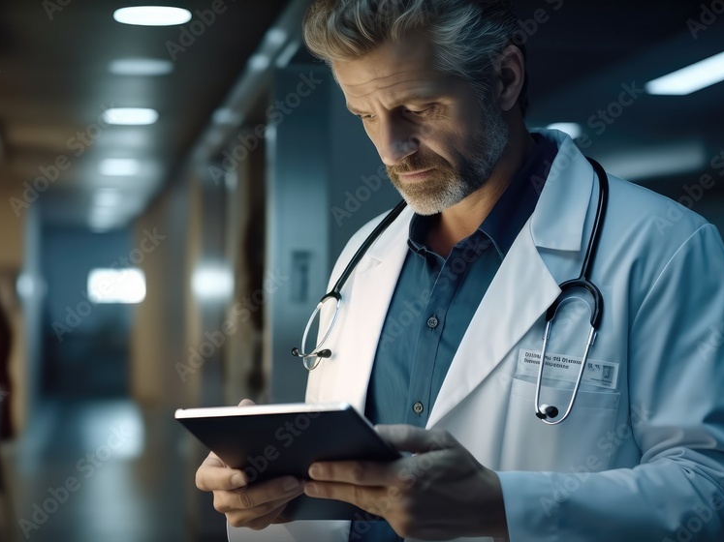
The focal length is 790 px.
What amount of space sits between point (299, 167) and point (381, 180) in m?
0.54

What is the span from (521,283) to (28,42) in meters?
2.71

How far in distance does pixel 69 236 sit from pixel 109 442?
1.11m

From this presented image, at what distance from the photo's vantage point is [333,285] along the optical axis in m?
1.42

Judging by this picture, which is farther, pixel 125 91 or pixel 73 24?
pixel 125 91

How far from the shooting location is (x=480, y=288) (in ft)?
3.92

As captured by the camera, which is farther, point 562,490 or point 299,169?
point 299,169

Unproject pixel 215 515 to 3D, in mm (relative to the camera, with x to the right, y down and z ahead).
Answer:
(-725, 1212, 3897)

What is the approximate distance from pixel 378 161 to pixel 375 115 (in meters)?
1.30

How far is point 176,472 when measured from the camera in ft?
14.4

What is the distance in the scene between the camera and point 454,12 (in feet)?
3.79

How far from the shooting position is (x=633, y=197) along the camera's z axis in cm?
114

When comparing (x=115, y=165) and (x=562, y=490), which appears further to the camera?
(x=115, y=165)

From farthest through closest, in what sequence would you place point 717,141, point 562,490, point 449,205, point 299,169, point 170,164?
point 170,164 → point 299,169 → point 717,141 → point 449,205 → point 562,490

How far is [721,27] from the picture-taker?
93.9 inches

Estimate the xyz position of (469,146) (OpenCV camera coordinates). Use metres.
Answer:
(0.15, -0.18, 1.16)

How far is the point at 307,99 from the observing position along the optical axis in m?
2.86

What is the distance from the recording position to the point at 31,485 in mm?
3815

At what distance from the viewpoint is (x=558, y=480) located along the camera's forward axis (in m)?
0.94

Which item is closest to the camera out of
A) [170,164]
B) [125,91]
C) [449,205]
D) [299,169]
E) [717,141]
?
[449,205]

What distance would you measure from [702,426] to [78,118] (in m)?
3.55

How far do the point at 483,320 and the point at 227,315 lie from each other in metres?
3.18

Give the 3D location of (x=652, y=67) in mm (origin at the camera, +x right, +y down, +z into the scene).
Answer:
(855, -601, 2386)
